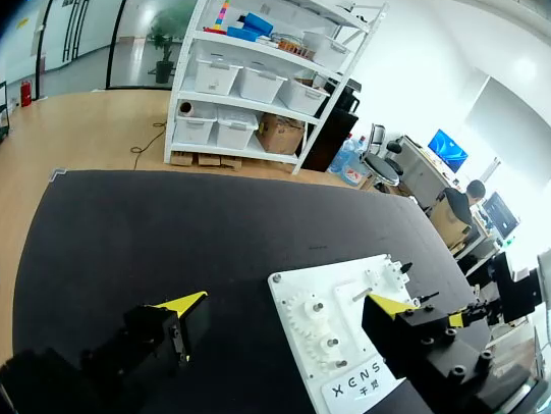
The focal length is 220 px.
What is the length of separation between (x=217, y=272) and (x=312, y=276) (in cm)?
14.6

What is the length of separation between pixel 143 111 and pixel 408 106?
306.7cm

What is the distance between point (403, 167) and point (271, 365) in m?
3.198

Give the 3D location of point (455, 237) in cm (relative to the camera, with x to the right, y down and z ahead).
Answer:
(159.2, 24.5, 139.0)

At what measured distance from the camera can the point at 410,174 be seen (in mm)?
2603

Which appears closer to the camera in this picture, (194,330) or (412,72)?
(194,330)

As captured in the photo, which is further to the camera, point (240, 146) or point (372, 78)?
point (372, 78)

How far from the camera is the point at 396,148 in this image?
82.52 inches

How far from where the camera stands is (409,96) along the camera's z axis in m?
2.064

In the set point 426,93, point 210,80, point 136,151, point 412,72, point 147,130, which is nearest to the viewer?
point 210,80

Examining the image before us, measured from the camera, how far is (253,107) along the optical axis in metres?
1.280

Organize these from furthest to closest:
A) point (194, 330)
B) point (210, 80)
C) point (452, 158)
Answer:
1. point (452, 158)
2. point (210, 80)
3. point (194, 330)

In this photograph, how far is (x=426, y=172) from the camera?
239.3 cm

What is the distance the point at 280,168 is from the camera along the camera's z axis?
180.3 cm

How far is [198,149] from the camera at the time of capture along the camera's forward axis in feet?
4.535

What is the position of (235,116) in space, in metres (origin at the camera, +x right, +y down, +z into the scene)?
(-0.283, -0.636, 1.403)

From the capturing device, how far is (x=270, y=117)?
1564mm

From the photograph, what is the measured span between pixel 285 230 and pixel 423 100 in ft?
9.851

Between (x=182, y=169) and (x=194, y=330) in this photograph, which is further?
(x=182, y=169)

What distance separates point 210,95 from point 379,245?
1.190 meters

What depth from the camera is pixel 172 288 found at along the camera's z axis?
23.3 cm

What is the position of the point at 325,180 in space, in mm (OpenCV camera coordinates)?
(448, -237, 1893)

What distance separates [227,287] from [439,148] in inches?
134.58
